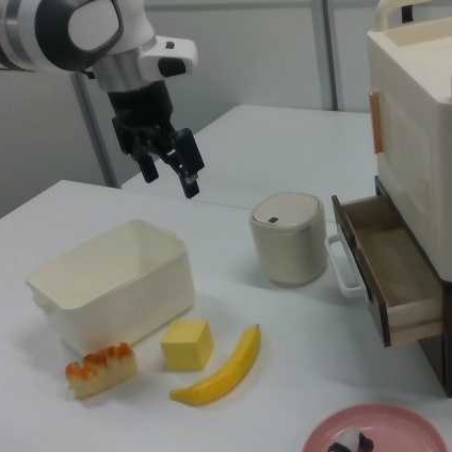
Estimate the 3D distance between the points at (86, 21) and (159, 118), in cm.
17.3
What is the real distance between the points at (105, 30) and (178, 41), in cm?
13.2
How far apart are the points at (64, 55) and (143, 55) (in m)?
0.116
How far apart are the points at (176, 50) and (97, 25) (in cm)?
11.8
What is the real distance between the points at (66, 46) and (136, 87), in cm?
13.8
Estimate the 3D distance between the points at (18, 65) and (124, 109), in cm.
13.8
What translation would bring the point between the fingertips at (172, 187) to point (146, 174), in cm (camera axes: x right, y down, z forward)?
-4.0, -2.0, 1.2
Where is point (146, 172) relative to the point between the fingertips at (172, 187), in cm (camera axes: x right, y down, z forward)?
-4.0, -2.3, 1.1
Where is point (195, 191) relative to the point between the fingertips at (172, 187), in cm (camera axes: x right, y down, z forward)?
4.1, 1.0, -3.8
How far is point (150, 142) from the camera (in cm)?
86.6
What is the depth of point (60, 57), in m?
0.690
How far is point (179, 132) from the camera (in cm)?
84.4
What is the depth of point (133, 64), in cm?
78.7
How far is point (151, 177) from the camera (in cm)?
96.3
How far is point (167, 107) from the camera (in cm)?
85.3
